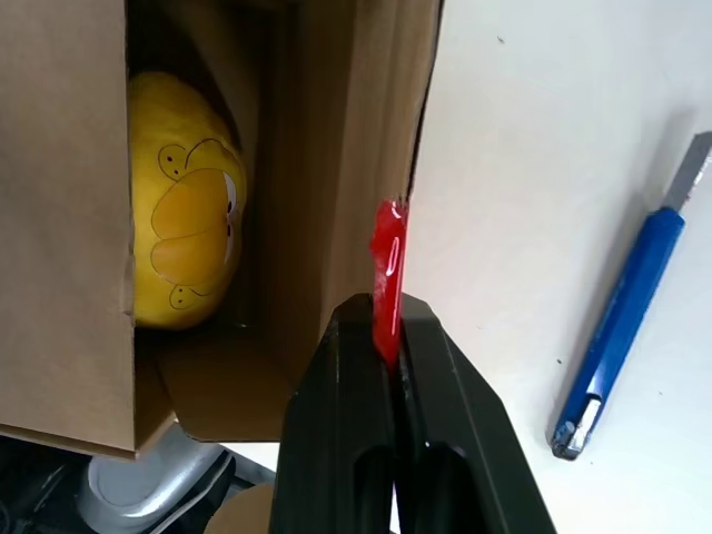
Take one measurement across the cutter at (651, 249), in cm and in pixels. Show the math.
Physical span ≈ 15.6 cm
Edge pixels: (560, 457), (704, 131)
Span in pixels = sqrt((704 - 560)^2 + (457 - 131)^2) = 356 px
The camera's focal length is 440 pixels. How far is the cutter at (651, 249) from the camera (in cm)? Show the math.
Distance from the camera = focal length * physical span / span in pixels = 440 * 15.6 / 356 = 19.3 cm
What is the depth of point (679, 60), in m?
0.173
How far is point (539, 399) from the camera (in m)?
0.211
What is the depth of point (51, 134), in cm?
8.5
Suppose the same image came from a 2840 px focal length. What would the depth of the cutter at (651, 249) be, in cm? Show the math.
Distance from the camera = focal length * physical span / span in pixels = 2840 * 15.6 / 356 = 124.4 cm
